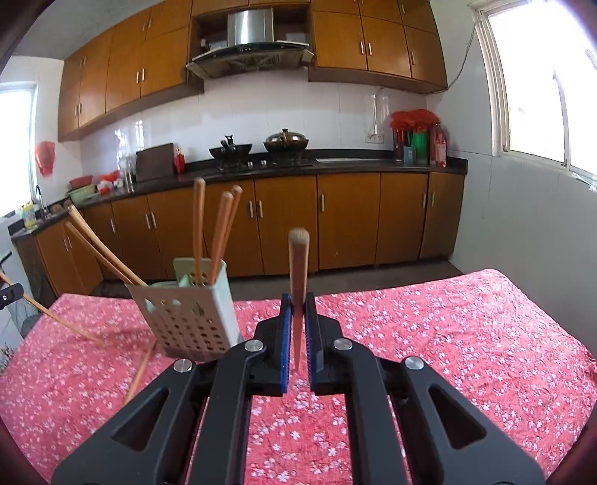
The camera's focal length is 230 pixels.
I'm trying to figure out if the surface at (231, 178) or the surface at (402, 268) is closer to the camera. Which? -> The surface at (231, 178)
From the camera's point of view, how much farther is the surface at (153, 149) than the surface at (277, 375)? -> 1.54 meters
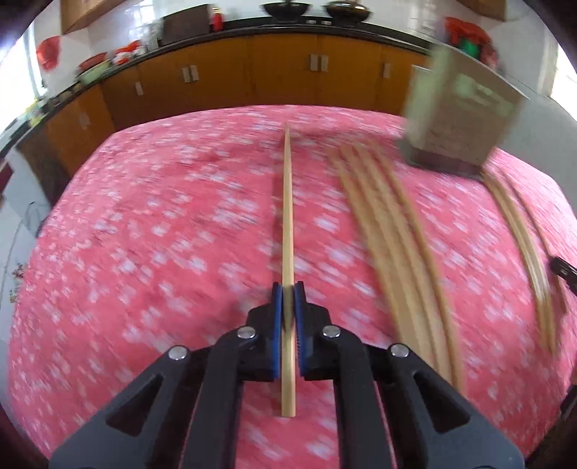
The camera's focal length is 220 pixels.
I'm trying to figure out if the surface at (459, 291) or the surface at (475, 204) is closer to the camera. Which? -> The surface at (459, 291)
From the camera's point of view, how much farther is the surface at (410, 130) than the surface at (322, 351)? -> 0.13 meters
